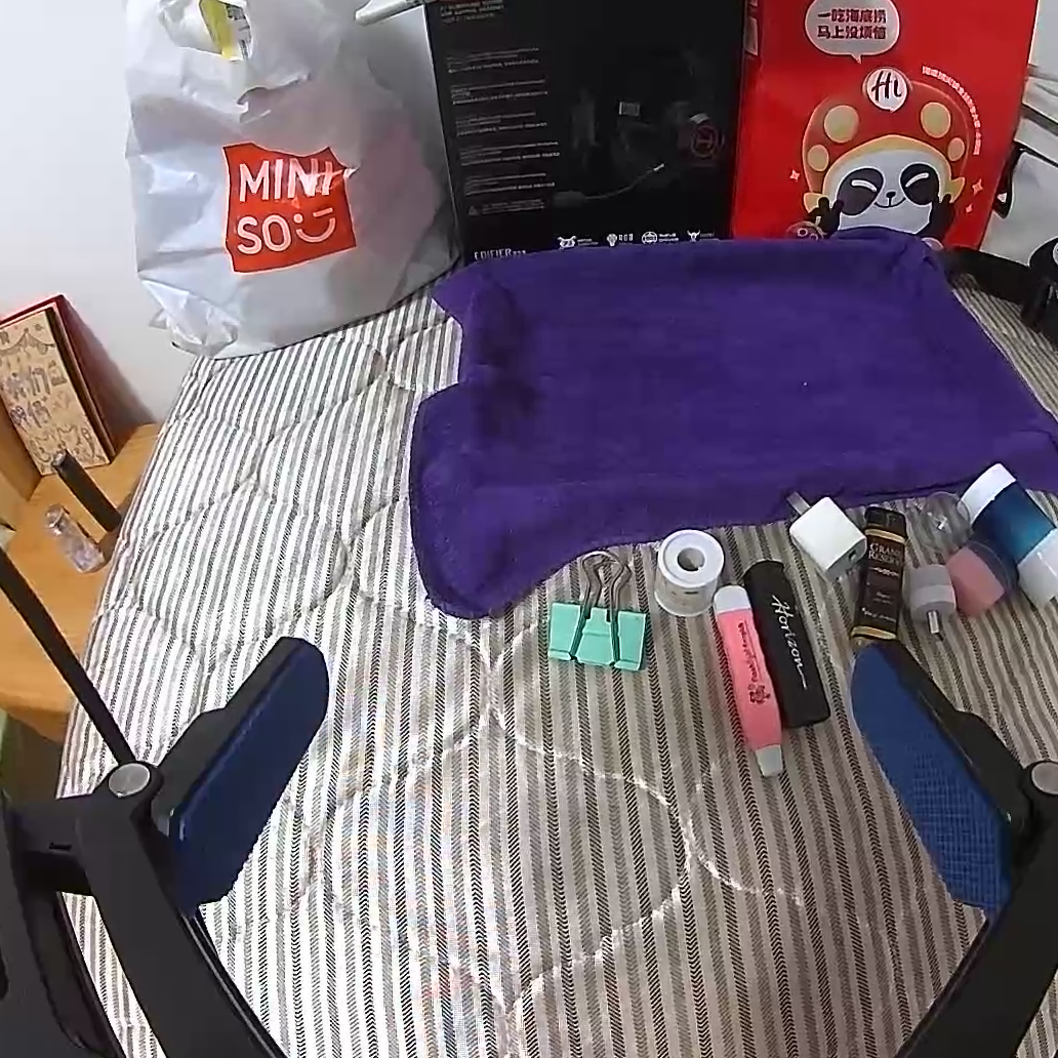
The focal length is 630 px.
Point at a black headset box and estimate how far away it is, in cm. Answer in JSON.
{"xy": [586, 82], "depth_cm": 36.1}
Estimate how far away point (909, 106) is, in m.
0.358
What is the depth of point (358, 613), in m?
0.286
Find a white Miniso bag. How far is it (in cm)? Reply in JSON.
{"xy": [284, 189], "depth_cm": 32.0}
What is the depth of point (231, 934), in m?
0.177
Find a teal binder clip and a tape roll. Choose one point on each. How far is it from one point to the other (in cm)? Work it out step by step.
Teal binder clip: pixel (598, 633), depth ≈ 26.6 cm
Tape roll: pixel (689, 559), depth ≈ 27.4 cm
Gap in the image plane ≈ 5.1 cm
Depth gap = 27.4 - 26.6 = 0.8 cm
Total distance = √(gap in the image plane² + depth gap²) = √(5.1² + 0.8²) = 5.2 cm
